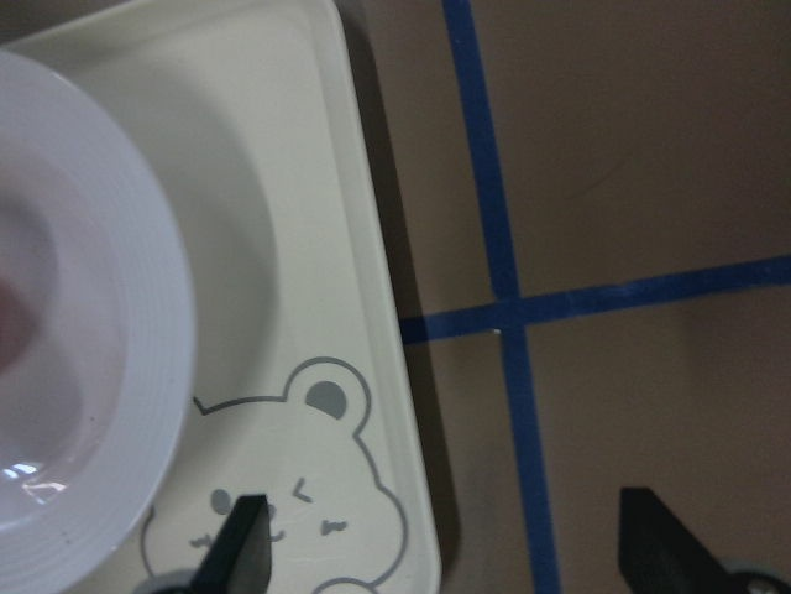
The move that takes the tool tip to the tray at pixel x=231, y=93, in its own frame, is 7.9 cm to the left, 13.1 cm up and 8.5 cm forward.
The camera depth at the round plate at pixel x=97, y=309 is 24.4 cm.
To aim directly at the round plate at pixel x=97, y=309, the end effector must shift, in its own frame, up.
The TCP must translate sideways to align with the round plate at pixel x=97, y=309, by 14.0 cm to the left.
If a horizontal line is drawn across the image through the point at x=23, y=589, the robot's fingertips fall above it.
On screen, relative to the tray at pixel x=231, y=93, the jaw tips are lower.
